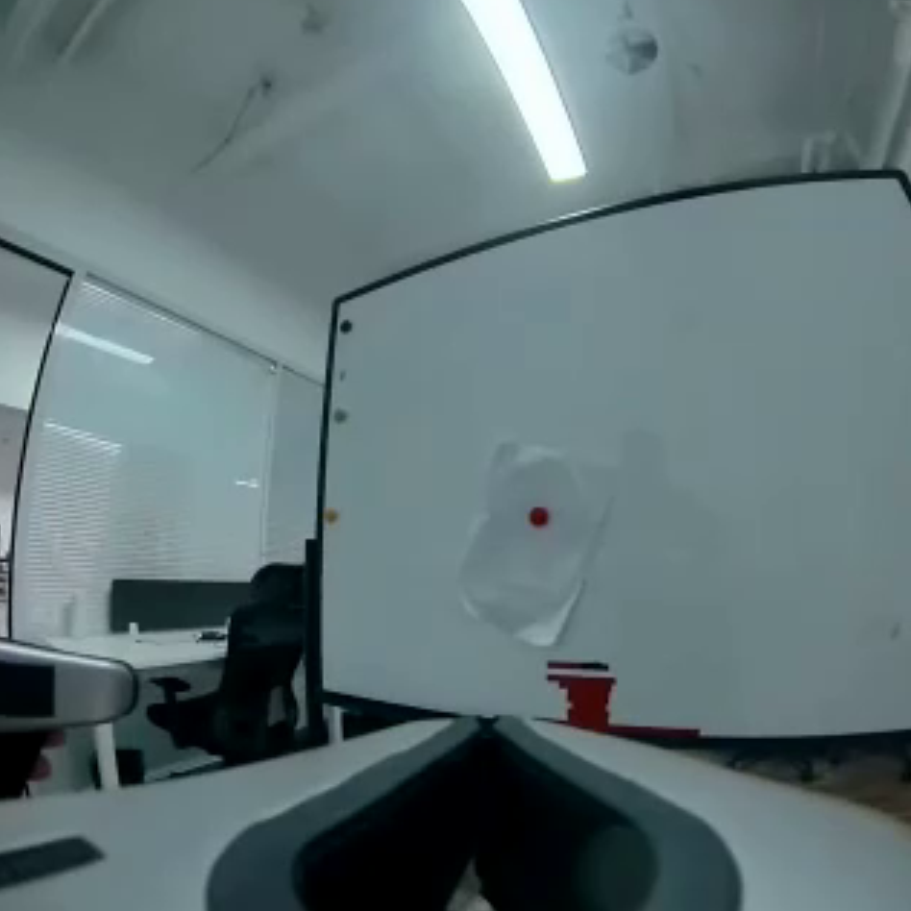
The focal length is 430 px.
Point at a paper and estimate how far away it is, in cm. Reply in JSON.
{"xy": [534, 543], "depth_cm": 67.5}
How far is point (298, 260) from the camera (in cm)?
274.4
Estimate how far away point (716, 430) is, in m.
0.578
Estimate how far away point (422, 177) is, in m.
2.439
